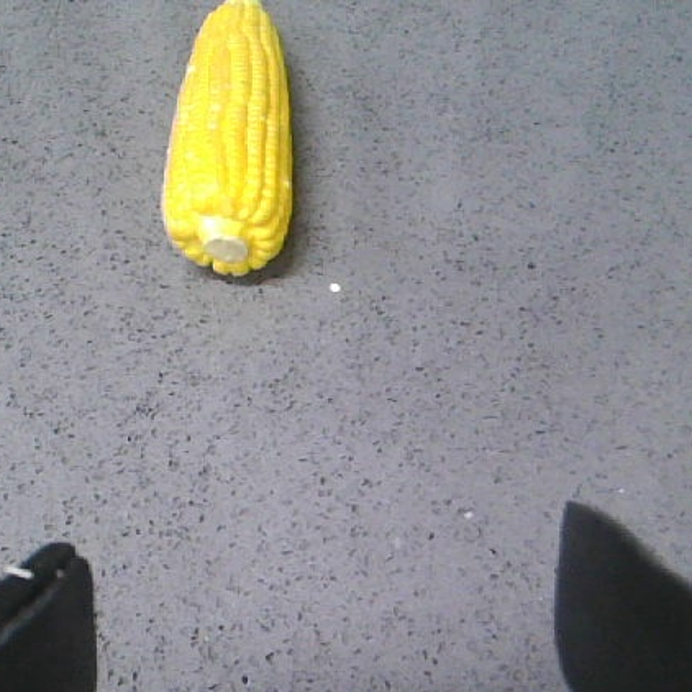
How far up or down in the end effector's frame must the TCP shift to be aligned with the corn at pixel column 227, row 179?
up 3.3 centimeters
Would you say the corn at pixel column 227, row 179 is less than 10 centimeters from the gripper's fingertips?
nope
